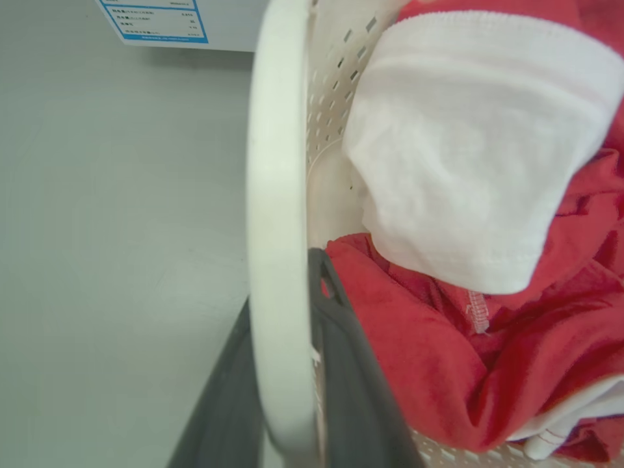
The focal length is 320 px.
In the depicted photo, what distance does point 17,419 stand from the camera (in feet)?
0.60

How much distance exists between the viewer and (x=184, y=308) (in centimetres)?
21.4

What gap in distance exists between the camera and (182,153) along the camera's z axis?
239mm

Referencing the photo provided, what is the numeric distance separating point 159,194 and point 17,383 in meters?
0.16

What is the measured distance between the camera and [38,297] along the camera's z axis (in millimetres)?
203

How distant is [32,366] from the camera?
7.61 inches

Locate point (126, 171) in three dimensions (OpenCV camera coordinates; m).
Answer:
(-0.138, -0.047, 0.229)

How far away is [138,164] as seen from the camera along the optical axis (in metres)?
0.23

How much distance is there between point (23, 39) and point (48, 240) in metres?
0.16

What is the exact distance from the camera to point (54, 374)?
19.5 cm

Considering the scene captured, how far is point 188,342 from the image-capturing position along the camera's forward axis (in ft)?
0.69

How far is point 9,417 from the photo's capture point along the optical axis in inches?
7.22

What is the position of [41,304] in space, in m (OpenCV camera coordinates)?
(-0.187, 0.049, 0.203)

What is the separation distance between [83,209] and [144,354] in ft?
0.37

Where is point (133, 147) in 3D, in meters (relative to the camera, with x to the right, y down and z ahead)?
(-0.135, -0.066, 0.233)

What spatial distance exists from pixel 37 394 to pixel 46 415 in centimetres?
1.5

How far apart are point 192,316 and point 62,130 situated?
0.559ft

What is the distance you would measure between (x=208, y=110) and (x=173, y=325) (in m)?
0.17
